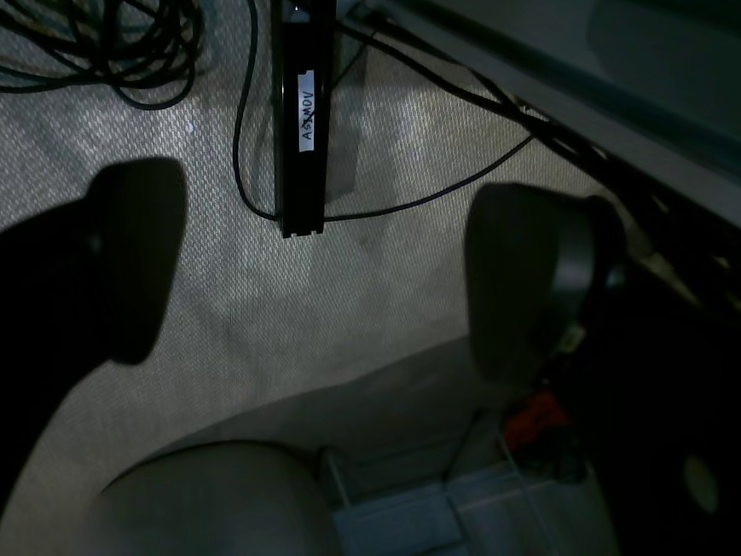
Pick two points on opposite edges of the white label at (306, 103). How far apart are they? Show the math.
Real size ≈ 10.6 cm
Edge pixels: (306, 71), (307, 151)
Size in pixels = sqrt((307 - 306)^2 + (151 - 71)^2) = 80 px
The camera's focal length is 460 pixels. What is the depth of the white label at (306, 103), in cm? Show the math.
Distance from the camera = focal length * real size / size in pixels = 460 * 10.6 / 80 = 61.0 cm
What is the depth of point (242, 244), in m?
0.798
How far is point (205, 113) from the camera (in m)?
0.638
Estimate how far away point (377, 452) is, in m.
1.490
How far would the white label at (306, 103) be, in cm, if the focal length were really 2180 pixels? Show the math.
Distance from the camera = focal length * real size / size in pixels = 2180 * 10.6 / 80 = 288.9 cm
